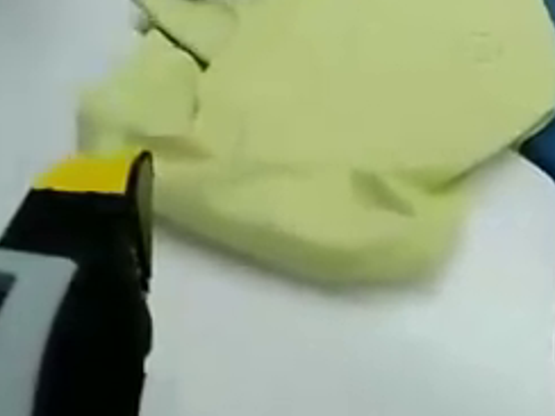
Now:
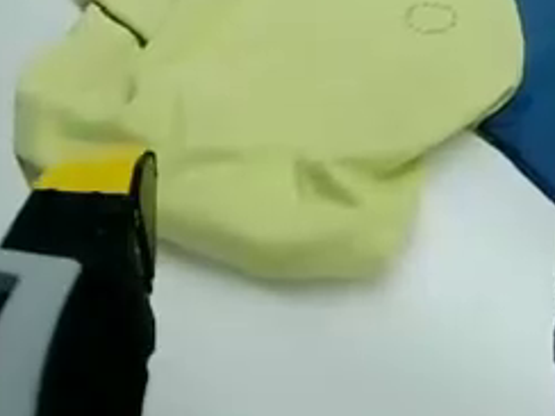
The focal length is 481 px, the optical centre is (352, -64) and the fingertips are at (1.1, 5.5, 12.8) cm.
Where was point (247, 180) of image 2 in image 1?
[307, 191]
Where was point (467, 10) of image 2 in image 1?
[511, 38]
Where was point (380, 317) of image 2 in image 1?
[424, 320]
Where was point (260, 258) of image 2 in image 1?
[317, 263]
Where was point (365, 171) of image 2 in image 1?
[417, 184]
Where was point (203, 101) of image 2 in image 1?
[264, 119]
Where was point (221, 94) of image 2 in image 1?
[281, 114]
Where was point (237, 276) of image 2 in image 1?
[295, 281]
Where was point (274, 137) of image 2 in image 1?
[331, 152]
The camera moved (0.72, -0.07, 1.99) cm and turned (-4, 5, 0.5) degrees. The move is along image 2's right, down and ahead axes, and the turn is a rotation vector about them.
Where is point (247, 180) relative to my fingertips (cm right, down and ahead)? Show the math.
Same point in image 1: (307, 191)
Lens distortion: large, but it mostly cancels out here
Without the rotation = (307, 191) rotated by (4, -5, -0.5) degrees = (268, 153)
Shift in y = 153 - 180 = -27 px
Pixels from centre = 153 - (-64) = 217 px
Depth = (focal length * move down - pixels from centre * move ahead) / shift = (481 * (-0.07) - 217 * 1.99) / (-27) = (-33.67 - 431.83) / (-27) = -465.5 / (-27) = 17.2 cm
Right of the camera ~ -4.3 cm
Down from the camera ~ 9.8 cm
From the fingertips = (right, down, depth) - fingertips = (-4.3, 9.8, 17.2) - (1.1, 5.5, 12.8) = (-5.4, 4.3, 4.4) cm
Would closing now pinch that exact spot? no
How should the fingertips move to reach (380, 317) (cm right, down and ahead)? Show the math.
Same point in image 1: (424, 320)
Lens distortion: too large to triangulate
Depth ~ 14.2 cm
Right of the camera ~ 1.1 cm
Down from the camera ~ 14.7 cm
From the fingertips = (right, down, depth) - fingertips = (1.1, 14.7, 14.2) - (1.1, 5.5, 12.8) = (0.0, 9.2, 1.4) cm
Would closing now pinch that exact spot? no
